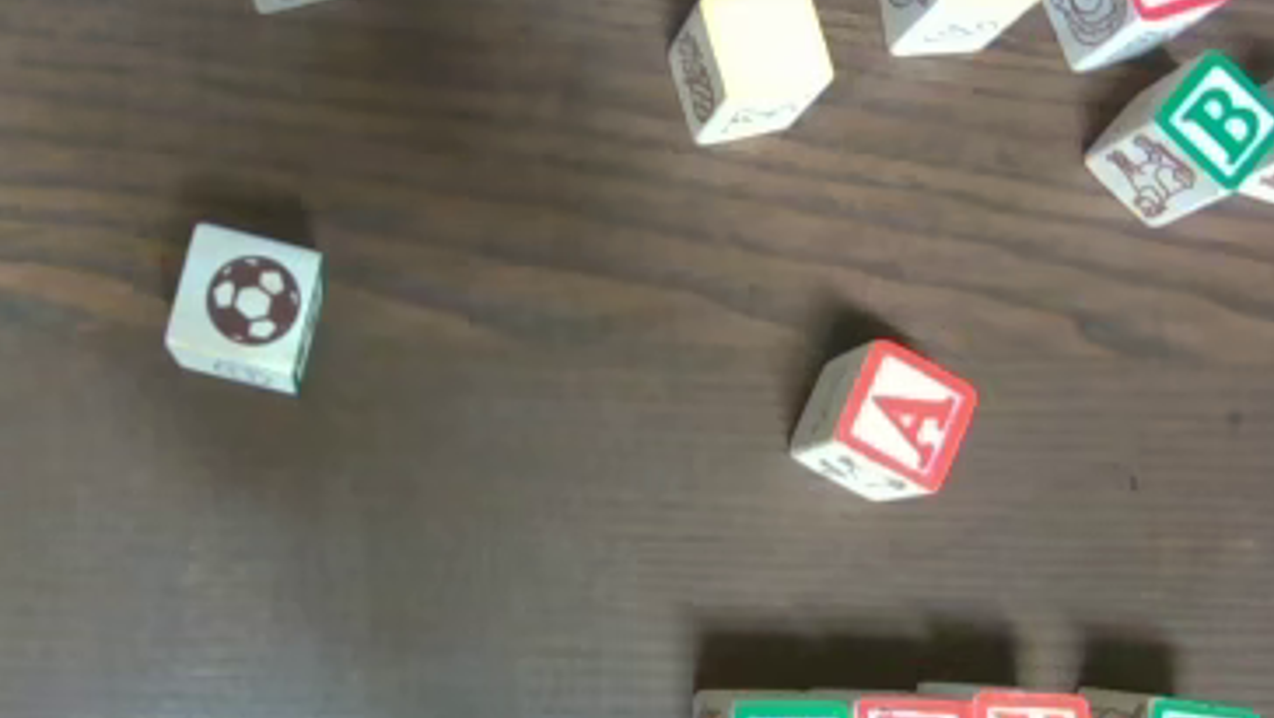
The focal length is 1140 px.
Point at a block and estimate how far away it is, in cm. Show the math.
Pixel: (754, 64)
Opposite edges: (674, 76), (824, 44)
Size in pixels = √((824 - 674)² + (76 - 44)²) = 153 px
Real size ≈ 4.0 cm
Distance = focal length × real size / size in pixels = 1140 × 4.0 / 153 = 29.8 cm
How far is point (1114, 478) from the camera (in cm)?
31.7
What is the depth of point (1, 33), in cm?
29.6
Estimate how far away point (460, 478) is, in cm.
29.5
